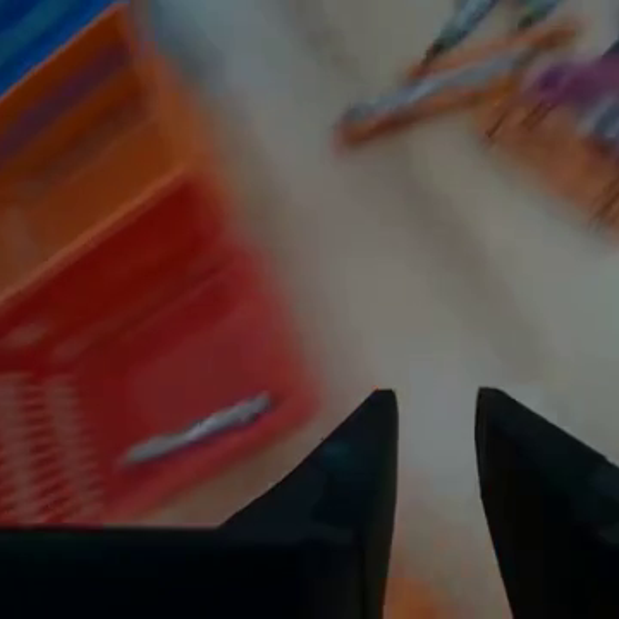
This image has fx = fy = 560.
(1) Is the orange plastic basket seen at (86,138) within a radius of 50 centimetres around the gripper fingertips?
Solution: Yes.
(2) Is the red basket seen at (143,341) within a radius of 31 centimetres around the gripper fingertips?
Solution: Yes.
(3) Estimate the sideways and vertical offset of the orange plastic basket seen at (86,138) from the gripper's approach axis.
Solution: Left by 18.2 centimetres and up by 3.7 centimetres.
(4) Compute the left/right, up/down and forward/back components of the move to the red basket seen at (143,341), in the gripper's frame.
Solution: Left by 13.5 centimetres, down by 6.0 centimetres and forward by 17.0 centimetres.
